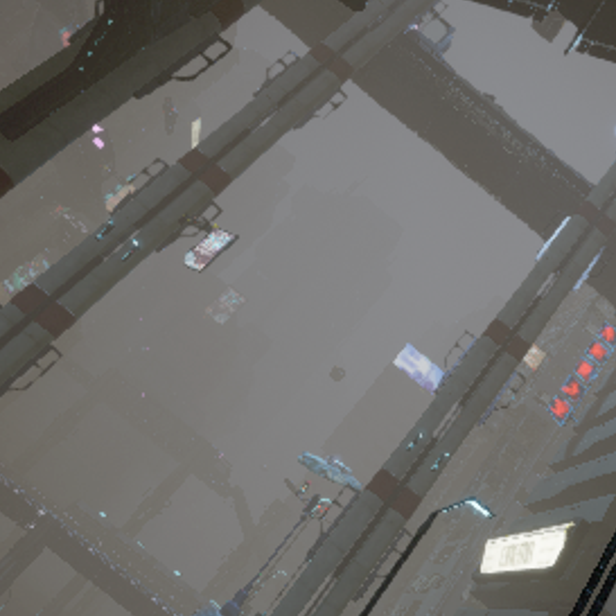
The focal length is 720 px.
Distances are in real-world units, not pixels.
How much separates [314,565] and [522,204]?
24.3 metres

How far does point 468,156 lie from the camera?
41.9m

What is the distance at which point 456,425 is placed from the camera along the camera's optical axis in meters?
30.9

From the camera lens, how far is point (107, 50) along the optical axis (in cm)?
2159

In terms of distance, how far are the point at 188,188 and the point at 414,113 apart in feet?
52.1

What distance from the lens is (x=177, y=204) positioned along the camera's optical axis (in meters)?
33.2

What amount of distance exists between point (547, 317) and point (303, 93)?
16.0m

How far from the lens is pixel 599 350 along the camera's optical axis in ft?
147

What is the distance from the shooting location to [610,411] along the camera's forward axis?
3885 cm

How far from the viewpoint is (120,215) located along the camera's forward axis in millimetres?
32734

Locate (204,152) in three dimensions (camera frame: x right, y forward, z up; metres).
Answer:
(-4.26, 34.25, 6.95)

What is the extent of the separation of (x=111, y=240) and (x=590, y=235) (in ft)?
74.1

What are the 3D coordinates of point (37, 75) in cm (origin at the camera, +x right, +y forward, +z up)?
(-715, 2214, 640)

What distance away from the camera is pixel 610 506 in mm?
29366

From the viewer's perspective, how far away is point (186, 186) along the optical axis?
110 feet

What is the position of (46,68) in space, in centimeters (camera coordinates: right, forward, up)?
(-696, 2225, 663)
